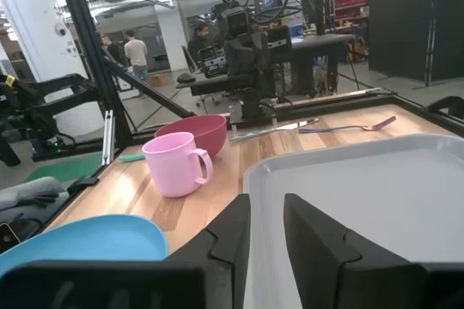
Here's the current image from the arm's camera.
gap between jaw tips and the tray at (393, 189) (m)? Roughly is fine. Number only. 0.34
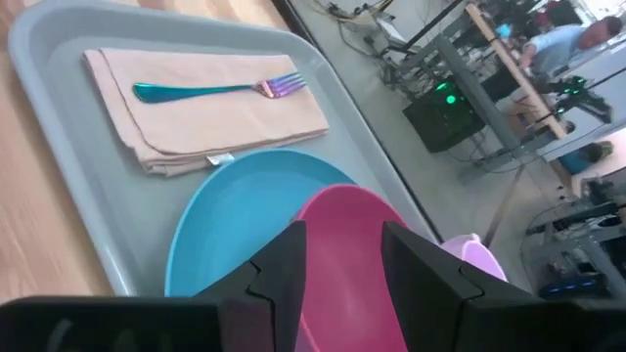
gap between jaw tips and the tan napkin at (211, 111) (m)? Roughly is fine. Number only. 0.23
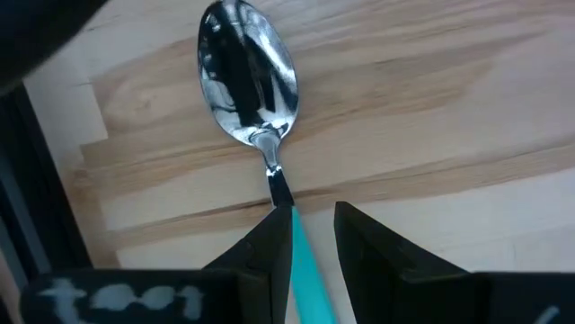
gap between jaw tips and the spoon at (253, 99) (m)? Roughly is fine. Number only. 0.06
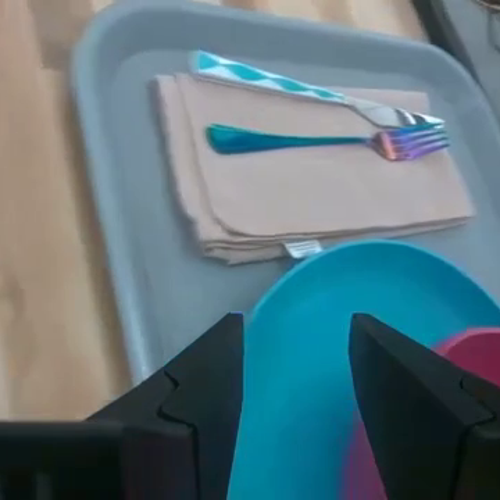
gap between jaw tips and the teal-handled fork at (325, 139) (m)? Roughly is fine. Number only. 0.23
